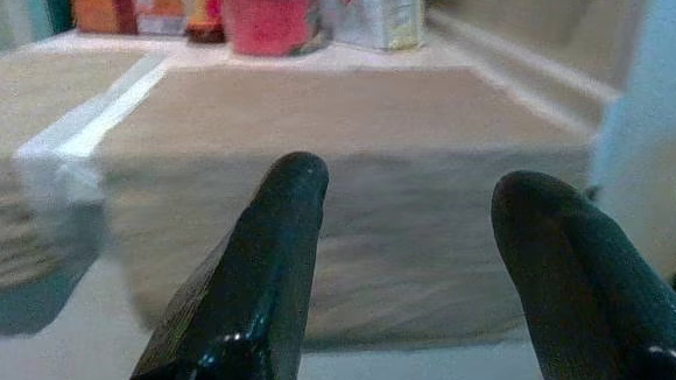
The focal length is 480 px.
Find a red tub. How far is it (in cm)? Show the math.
Location: (268, 19)
Opposite edges: (223, 18), (317, 18)
Size in the image = 317 − 223 = 94 px
Real size ≈ 11.2 cm
Depth = focal length × real size ÷ size in the image = 480 × 11.2 ÷ 94 = 57.2 cm
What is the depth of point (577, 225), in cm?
7.4
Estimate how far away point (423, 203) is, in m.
0.33
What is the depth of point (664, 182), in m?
0.36
